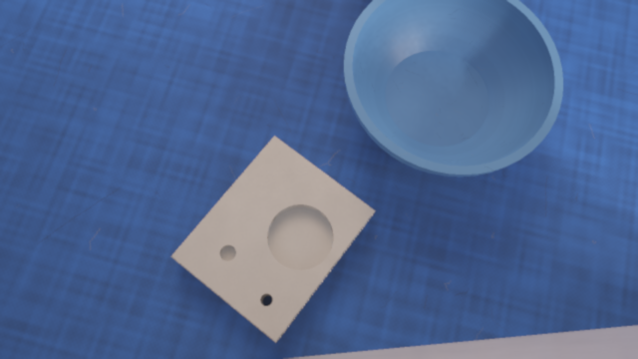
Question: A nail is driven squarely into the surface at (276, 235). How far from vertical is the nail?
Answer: 0 deg

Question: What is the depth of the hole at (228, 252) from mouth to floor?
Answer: 0.4 cm

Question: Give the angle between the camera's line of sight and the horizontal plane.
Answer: 74 deg

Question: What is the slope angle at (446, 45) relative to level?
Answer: 39 deg

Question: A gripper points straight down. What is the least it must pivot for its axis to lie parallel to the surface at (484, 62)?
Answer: 50 deg

